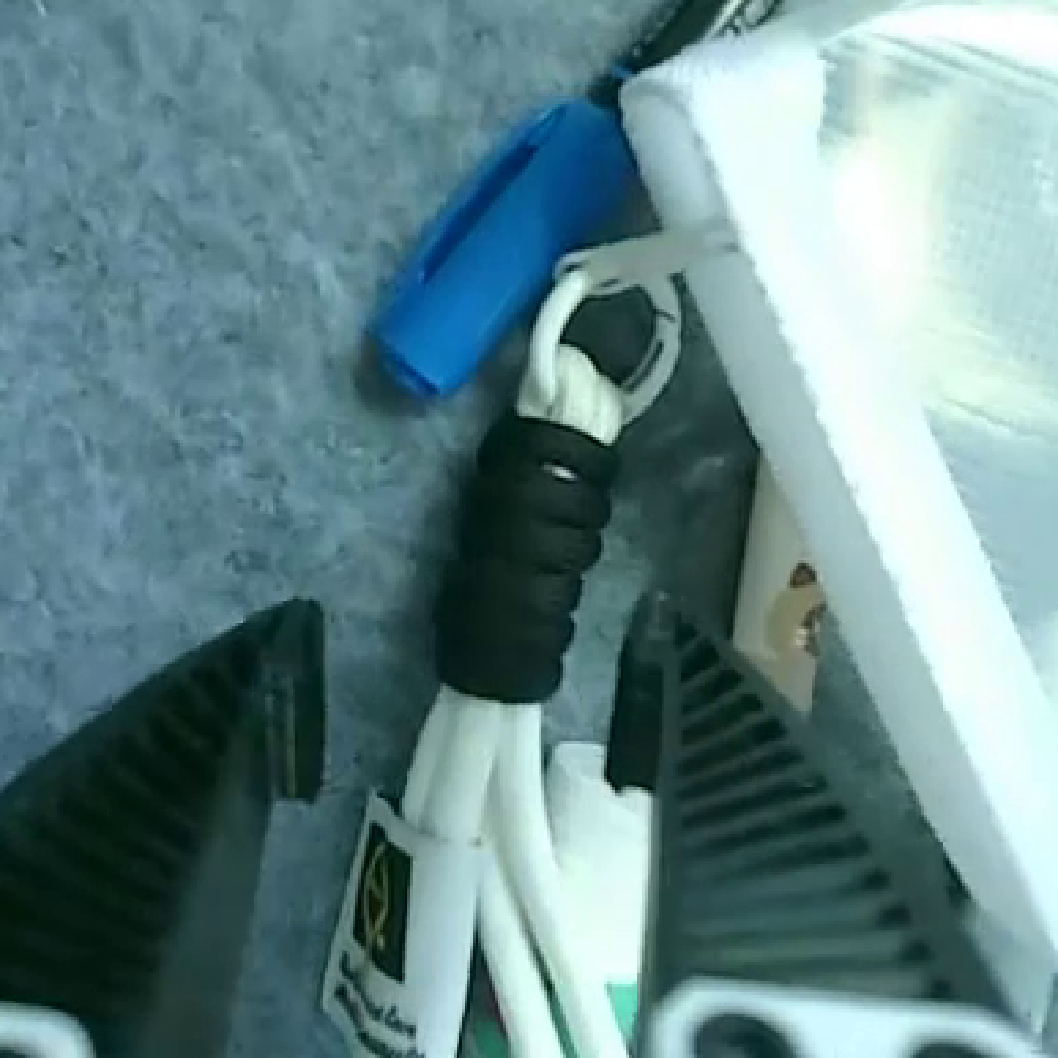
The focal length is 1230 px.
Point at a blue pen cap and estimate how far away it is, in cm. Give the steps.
Position in the image: (534, 200)
Edge pixels: (452, 201), (547, 282)
Span in pixels = √((547 − 452)² + (282 − 201)²) = 125 px
Actual span ≈ 1.6 cm
Distance from the camera = focal length × actual span ÷ span in pixels = 1230 × 1.6 ÷ 125 = 15.7 cm
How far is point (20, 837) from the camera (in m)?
0.091
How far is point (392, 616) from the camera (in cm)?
16.2
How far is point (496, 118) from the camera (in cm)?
15.9
